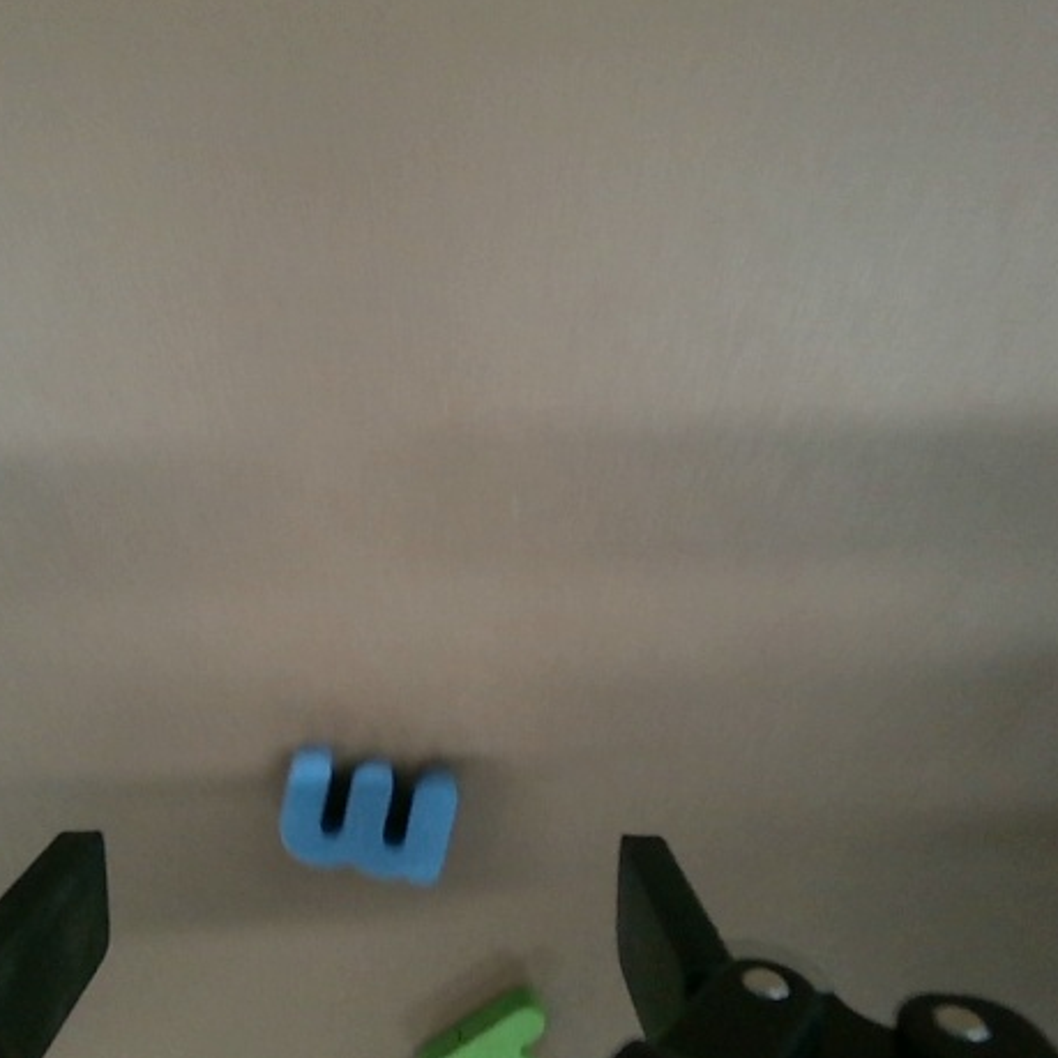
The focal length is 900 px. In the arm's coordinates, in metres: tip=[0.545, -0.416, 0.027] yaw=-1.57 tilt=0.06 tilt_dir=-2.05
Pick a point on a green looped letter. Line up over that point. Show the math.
Green looped letter: pixel (485, 1043)
Where the gripper would land: (363, 826)
Error right in the image ≈ 0.026 m
Error up in the image ≈ -0.053 m
Image right, in the arm's axes = (cos(yaw), sin(yaw)) = (cos(-1.57), sin(-1.57)) = (0.001, -1.000)
Image up, in the arm's axes = (-sin(yaw), cos(yaw)) = (1.000, 0.001)
Move = error right × image right + error up × image up = 0.026 × (0.001, -1.000) + (-0.053) × (1.000, 0.001) = (-0.053, -0.026) m
Goal = tip + move = (0.545, -0.416) + (-0.053, -0.026) = (0.492, -0.442) m
Length of the move = √((-0.053)² + (-0.026)²) = 0.059 m
Lined up before moving (within 0.02 m)? 0.059 ≥ 0.02, so no
